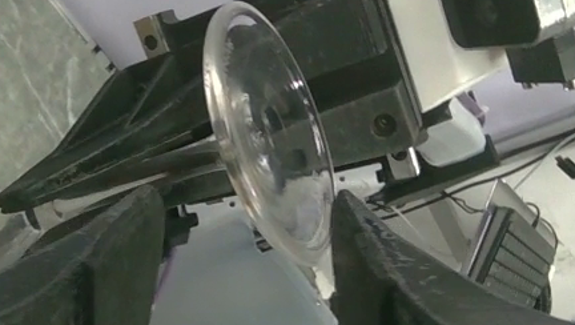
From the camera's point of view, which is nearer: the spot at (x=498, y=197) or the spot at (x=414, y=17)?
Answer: The spot at (x=414, y=17)
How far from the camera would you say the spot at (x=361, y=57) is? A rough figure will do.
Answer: About 7 inches
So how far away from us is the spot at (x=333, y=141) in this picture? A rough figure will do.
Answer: About 7 inches
